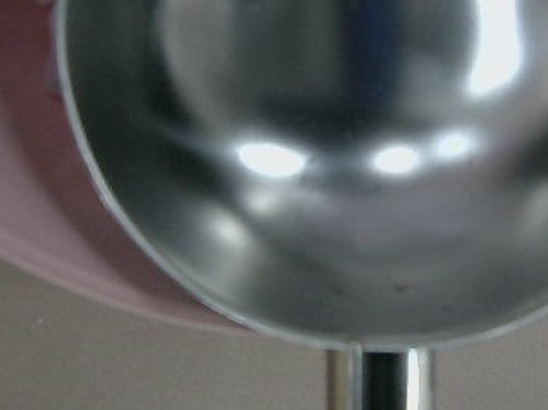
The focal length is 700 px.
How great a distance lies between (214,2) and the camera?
0.123 m

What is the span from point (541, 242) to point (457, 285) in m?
0.016

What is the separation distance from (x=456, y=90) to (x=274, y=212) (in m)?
0.040

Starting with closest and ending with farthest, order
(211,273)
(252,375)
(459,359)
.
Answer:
(211,273), (252,375), (459,359)

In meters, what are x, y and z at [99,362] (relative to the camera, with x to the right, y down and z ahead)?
(-0.055, 0.050, 0.230)

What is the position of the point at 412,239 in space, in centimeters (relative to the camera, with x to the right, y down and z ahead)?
(2.3, 0.6, 11.8)

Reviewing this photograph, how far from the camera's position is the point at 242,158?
0.120 meters

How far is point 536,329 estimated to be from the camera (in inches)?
10.84

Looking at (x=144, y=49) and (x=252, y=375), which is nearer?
(x=144, y=49)

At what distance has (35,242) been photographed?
0.103 metres

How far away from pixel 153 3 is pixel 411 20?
1.83 inches

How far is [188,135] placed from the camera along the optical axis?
0.117m

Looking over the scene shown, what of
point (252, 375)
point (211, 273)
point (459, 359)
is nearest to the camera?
point (211, 273)

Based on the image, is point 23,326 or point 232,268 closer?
point 232,268

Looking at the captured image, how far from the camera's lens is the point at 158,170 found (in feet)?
0.368

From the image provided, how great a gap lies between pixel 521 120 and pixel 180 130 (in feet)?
0.196

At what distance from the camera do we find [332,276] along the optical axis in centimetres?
11.3

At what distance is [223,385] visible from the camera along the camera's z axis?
24.7cm

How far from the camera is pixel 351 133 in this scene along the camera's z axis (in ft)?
0.407

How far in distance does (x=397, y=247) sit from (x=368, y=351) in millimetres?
20

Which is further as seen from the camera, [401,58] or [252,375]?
[252,375]

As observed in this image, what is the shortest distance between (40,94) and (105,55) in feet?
0.064

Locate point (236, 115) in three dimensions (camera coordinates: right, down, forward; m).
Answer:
(-0.006, -0.016, 0.121)
